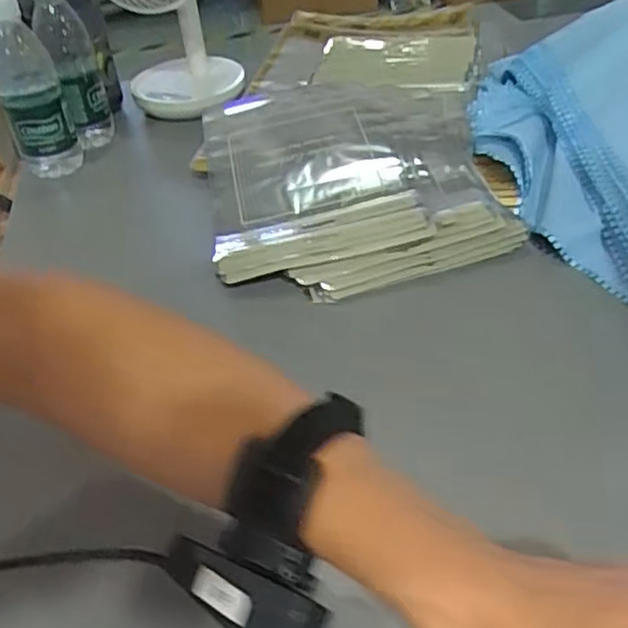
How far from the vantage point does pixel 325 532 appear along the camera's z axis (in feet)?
0.872

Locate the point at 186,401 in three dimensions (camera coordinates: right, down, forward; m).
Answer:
(-0.053, 0.036, 0.288)

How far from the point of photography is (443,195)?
568 millimetres

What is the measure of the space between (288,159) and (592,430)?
347mm

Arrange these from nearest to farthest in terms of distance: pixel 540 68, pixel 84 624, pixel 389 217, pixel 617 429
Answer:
pixel 84 624, pixel 617 429, pixel 389 217, pixel 540 68

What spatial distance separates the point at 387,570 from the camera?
0.251 meters

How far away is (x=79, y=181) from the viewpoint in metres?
0.714

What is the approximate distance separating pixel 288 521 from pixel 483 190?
15.11 inches

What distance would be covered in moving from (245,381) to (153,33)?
2214 mm

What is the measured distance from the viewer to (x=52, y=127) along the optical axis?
661 mm

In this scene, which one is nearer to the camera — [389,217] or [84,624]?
[84,624]

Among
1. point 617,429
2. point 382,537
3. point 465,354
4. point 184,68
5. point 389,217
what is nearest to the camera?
point 382,537

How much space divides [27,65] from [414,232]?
40.8cm

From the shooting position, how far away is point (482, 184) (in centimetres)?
58.2

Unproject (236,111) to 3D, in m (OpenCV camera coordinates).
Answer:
(-0.083, -0.218, 0.729)

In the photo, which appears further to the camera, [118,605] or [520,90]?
[520,90]

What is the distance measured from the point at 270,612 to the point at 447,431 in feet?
0.836

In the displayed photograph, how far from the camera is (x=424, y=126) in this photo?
2.110 feet

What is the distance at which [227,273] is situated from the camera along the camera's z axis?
537 millimetres

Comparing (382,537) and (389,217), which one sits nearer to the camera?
(382,537)

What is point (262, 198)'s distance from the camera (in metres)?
0.625

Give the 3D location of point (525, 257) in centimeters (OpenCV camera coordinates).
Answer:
(17.0, -4.5, 54.6)

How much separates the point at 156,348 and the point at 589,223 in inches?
14.87
